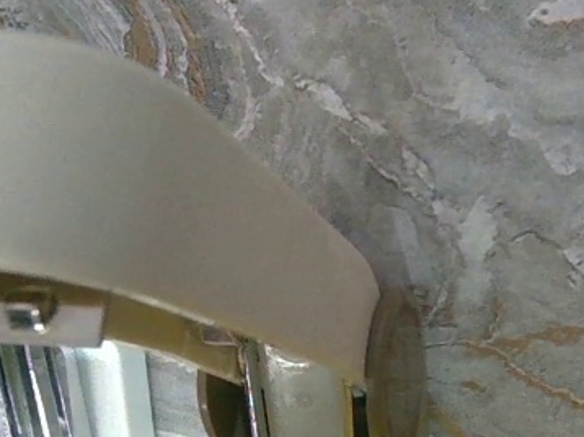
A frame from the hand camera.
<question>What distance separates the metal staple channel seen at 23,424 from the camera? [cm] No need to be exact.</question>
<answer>Roughly 12 centimetres.</answer>
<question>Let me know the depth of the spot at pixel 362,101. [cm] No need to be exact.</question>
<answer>Roughly 10 centimetres.</answer>
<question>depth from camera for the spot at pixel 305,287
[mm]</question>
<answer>Roughly 65 millimetres.</answer>
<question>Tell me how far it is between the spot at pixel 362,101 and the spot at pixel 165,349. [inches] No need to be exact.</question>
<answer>Roughly 2 inches.</answer>
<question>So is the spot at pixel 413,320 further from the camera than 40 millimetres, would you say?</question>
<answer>Yes.</answer>
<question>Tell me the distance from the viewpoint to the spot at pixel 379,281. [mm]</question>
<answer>Roughly 104 millimetres.</answer>
